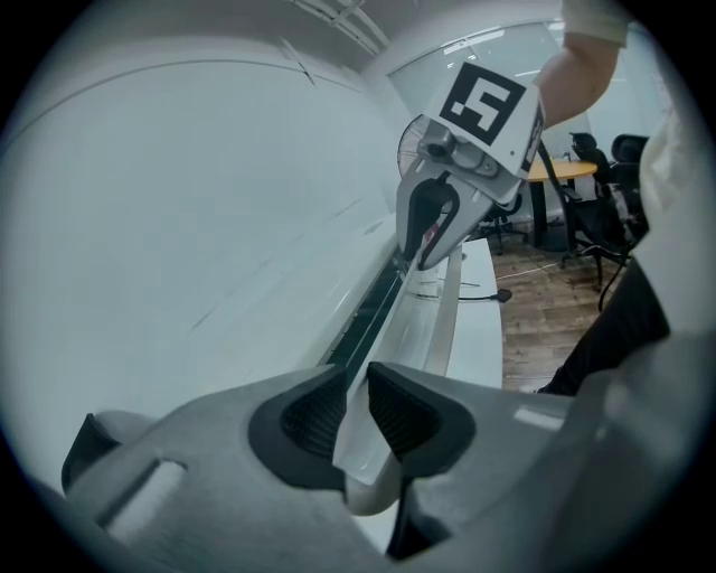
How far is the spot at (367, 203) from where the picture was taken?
Depth: 1036 millimetres.
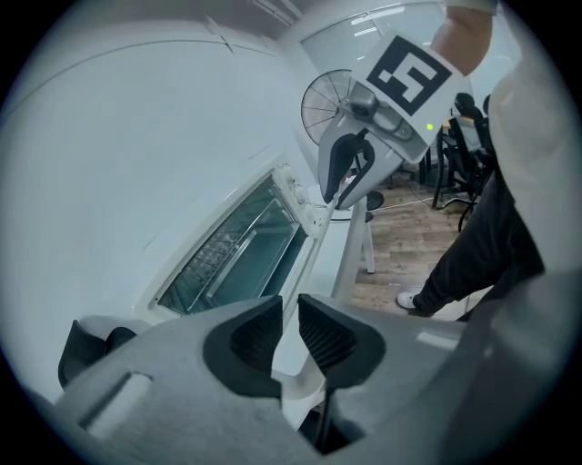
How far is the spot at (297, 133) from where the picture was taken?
Depth: 1256 millimetres.
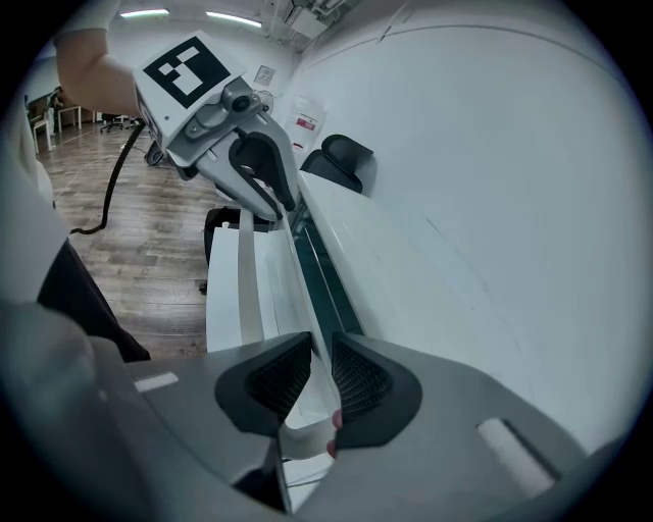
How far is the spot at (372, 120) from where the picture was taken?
Depth: 682 millimetres.
